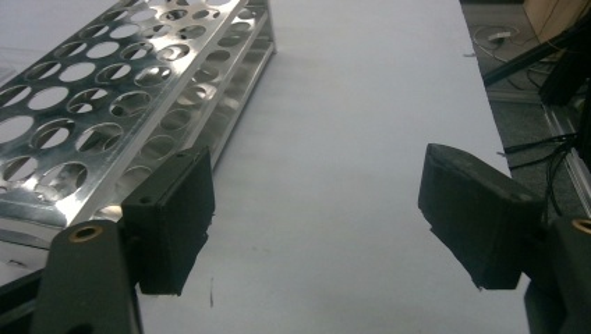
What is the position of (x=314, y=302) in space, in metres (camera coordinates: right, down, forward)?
(0.009, 0.067, 0.149)

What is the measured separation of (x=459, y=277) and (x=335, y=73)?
0.635 ft

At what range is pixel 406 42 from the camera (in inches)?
11.80

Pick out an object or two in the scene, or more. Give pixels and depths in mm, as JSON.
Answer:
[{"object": "metal rack", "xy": [133, 96], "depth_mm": 148}]

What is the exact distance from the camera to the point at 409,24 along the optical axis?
32.3 cm

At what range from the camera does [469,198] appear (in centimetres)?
8.1

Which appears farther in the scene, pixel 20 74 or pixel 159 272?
pixel 20 74

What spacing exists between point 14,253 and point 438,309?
207mm

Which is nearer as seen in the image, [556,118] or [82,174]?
[82,174]

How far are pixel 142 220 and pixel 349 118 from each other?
189 mm

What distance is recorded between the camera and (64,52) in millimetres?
189

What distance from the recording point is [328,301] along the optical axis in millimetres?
149

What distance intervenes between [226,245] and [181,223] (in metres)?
0.101

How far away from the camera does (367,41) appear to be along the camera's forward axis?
30.8 centimetres

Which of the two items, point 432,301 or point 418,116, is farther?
point 418,116

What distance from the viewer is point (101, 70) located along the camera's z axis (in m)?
0.166

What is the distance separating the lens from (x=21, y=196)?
0.113 metres

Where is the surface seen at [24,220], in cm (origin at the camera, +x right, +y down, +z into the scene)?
(-9.7, 1.9, 10.8)
